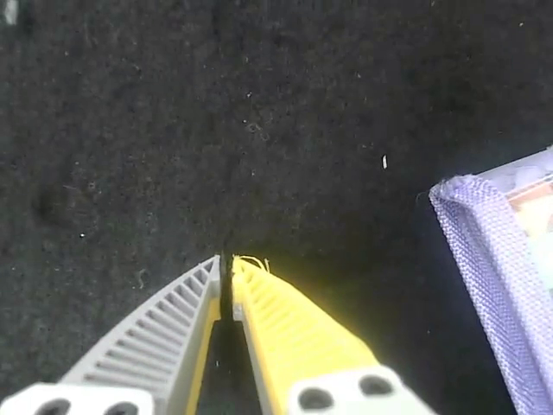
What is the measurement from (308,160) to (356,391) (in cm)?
9.3

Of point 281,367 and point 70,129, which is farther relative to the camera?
point 70,129

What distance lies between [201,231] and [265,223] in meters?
0.025

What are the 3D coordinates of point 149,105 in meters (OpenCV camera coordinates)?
(-0.046, -0.037, 0.153)

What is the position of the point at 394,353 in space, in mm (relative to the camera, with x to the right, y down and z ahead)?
(47, 56, 147)

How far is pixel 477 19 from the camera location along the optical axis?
0.505 ft

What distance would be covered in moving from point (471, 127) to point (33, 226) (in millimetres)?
172

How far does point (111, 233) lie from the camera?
15.0 cm

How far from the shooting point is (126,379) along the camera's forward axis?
7.9 cm

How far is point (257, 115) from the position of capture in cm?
15.2

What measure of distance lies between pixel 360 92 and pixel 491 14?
0.060m

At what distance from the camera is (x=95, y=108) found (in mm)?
153

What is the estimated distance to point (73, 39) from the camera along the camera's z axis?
0.154 m

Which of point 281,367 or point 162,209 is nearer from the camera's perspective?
point 281,367

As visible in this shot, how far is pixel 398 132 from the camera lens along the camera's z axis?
152mm

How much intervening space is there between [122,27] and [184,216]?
3.08 inches

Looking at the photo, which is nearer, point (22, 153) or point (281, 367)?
point (281, 367)

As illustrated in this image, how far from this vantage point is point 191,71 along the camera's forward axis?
0.153m

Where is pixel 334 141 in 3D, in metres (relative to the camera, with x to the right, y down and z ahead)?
(0.026, -0.023, 0.152)

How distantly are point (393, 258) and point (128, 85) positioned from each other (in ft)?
0.400

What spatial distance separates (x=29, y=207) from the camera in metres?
0.150
